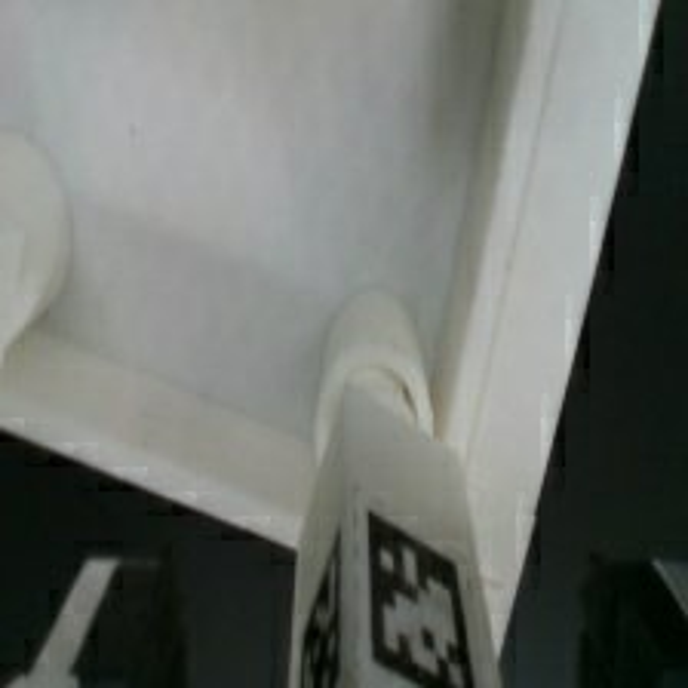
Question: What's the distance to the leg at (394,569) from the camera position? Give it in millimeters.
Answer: Roughly 89 millimeters from the viewpoint.

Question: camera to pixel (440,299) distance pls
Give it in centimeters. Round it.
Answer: Approximately 15 centimeters.

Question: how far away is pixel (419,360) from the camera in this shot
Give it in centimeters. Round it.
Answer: The camera is 14 centimeters from pixel (419,360).

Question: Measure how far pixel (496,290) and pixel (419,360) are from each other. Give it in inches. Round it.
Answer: Best guess: 1 inch.

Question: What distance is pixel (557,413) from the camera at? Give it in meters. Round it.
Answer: Approximately 0.13 meters.

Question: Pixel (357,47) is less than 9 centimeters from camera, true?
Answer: No

